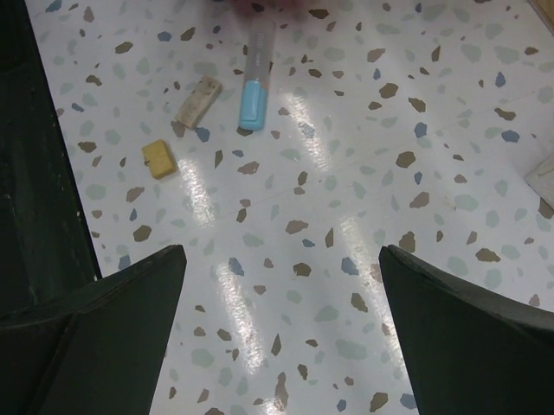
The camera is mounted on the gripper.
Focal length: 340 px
Operator: how far is the beige eraser near [197, 99] off the gripper centerline, left or right? Use a full sentence.
Robot: The sideways correction needed to align the end effector with the beige eraser near [197, 99] is 3.3 inches to the left.
Operator: Check whether the yellow eraser near [158, 159] lies right of the TCP. Return a boolean.
Robot: false
Operator: How far in the gripper's pointing direction does the beige eraser near [197, 99] lie beyond the fingertips? Use a full sentence.
Robot: Moving straight along its axis, the tool tip reaches the level of the beige eraser near [197, 99] after 8.5 inches.
Operator: How much further along its pointing direction must the tool tip go to reach the level of the yellow eraser near [158, 159]? Use a full sentence.
Robot: Looking down the gripper's axis, the fingertips are behind the yellow eraser near [158, 159] by 6.5 inches.
